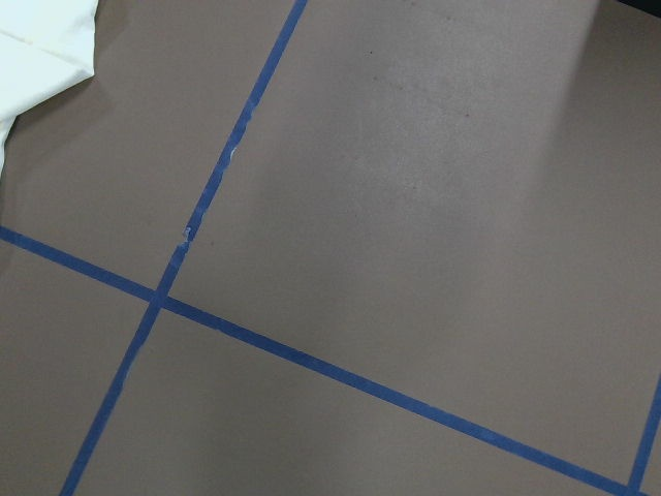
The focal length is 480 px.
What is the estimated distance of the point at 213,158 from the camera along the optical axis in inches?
15.72

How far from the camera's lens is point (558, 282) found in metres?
0.39

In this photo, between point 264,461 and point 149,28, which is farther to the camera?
point 149,28

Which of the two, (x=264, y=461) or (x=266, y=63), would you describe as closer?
(x=264, y=461)

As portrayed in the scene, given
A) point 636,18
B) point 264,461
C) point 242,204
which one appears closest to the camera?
point 264,461

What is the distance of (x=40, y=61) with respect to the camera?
393 mm

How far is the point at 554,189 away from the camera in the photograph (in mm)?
403

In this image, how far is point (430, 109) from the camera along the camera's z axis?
0.41 meters

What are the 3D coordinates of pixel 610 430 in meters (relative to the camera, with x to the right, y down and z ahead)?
(0.219, 0.144, 0.374)

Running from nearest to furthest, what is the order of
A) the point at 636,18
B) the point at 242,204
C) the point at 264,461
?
the point at 264,461 → the point at 242,204 → the point at 636,18

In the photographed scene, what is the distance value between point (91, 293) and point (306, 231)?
17.7cm

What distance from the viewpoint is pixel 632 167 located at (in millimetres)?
407

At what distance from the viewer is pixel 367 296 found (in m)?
0.39

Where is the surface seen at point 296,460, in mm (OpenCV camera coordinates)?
(-27, 163, 364)

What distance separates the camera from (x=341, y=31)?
1.377ft

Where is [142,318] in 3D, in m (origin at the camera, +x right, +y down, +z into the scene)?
(-0.150, 0.057, 0.377)

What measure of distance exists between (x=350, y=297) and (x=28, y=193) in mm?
277

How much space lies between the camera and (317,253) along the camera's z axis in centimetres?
38.9

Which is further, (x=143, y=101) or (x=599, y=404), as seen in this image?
(x=143, y=101)

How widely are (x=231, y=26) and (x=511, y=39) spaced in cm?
24.7

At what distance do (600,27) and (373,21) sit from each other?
0.671 ft

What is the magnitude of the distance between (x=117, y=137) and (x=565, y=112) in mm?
383

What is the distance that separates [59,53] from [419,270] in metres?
0.35
